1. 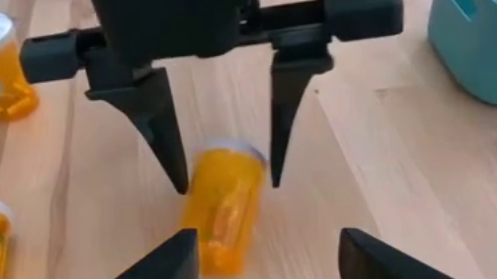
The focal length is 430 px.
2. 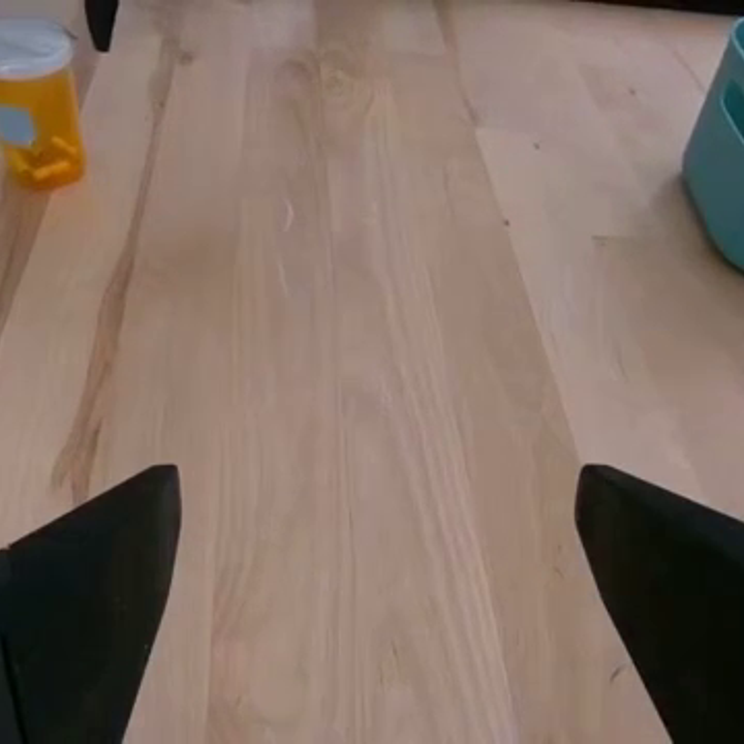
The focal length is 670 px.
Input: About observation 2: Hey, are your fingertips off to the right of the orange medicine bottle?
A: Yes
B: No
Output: A: Yes
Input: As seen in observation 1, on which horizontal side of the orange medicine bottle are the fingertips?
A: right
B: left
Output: A: right
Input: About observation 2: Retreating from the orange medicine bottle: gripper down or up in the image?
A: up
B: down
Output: B: down
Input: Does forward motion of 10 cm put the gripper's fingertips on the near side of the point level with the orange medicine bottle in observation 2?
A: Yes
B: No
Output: A: Yes
